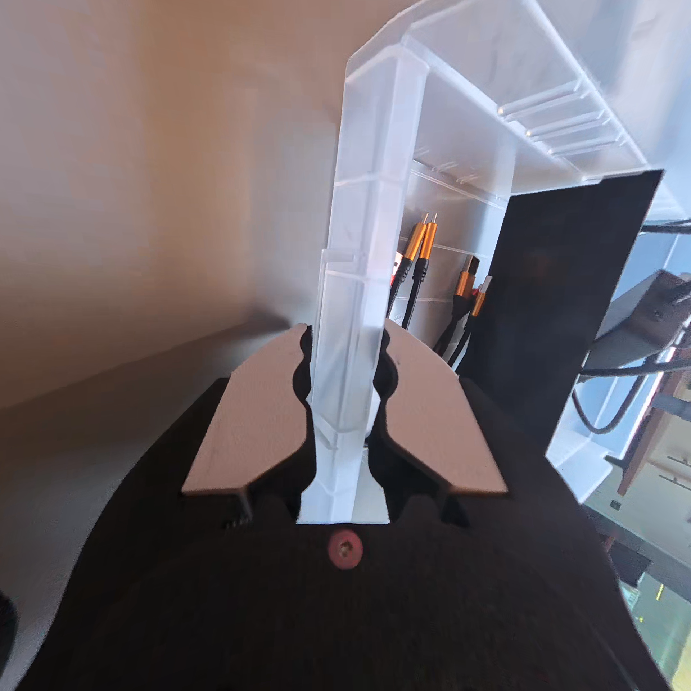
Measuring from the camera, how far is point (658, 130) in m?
0.11

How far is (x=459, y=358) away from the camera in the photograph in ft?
0.78

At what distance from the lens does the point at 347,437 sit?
12.0cm

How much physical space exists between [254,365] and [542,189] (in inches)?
7.89

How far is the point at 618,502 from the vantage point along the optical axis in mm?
4522

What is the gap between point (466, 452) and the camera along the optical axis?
70mm

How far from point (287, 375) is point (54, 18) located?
0.12 metres

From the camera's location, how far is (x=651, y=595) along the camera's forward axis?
389.7cm

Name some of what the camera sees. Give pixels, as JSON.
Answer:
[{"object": "usb cables", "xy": [420, 262]}, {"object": "clear bin", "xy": [370, 239]}]

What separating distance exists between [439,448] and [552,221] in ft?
0.58

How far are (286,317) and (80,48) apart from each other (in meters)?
0.10

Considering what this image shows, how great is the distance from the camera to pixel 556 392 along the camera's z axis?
178 mm

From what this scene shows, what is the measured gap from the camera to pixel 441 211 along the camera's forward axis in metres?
0.18

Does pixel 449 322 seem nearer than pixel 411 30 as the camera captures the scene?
No

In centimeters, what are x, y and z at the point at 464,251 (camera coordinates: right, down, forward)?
(8.2, -6.5, 20.0)

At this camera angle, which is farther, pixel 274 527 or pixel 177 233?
pixel 177 233

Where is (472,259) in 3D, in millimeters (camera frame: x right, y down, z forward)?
(87, -59, 199)

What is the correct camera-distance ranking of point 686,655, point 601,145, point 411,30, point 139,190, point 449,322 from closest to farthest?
1. point 411,30
2. point 139,190
3. point 601,145
4. point 449,322
5. point 686,655
